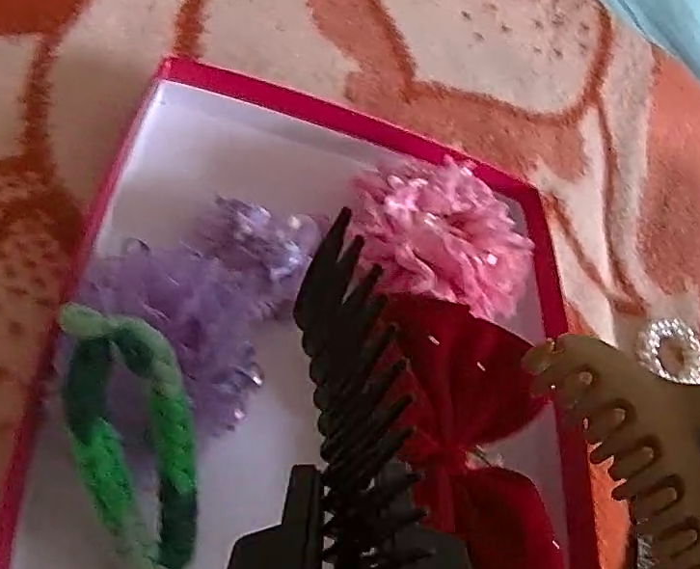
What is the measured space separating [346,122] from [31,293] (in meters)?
0.171

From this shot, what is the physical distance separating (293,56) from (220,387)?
0.218m

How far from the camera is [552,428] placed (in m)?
0.252

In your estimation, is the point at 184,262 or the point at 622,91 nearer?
the point at 184,262

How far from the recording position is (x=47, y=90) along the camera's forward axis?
0.254m

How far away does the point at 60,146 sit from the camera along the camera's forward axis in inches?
9.53

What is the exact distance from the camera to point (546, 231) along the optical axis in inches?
11.99

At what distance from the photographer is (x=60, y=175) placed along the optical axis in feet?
0.768

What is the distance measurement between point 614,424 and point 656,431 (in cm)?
1.4

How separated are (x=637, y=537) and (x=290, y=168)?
267 mm

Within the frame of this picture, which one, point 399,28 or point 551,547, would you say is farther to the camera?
point 399,28

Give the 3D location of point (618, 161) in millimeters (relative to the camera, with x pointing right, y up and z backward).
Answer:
(212, 100, -433)

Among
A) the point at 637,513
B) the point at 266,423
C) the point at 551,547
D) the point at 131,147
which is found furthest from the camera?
the point at 131,147

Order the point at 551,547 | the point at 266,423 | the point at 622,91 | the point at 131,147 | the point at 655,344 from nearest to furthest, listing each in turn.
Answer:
1. the point at 551,547
2. the point at 266,423
3. the point at 131,147
4. the point at 655,344
5. the point at 622,91

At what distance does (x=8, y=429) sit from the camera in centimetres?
17.1

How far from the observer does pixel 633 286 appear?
1.269 ft

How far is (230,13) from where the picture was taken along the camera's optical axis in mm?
323

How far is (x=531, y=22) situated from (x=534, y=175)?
144 millimetres

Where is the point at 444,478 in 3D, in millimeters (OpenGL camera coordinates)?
(32, -66, -194)

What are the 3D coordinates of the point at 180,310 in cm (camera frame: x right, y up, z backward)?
(-5.4, -0.8, -18.5)

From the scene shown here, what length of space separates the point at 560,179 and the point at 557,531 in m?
0.245

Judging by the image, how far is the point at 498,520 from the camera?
18.8 cm

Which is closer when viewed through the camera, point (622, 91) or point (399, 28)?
point (399, 28)
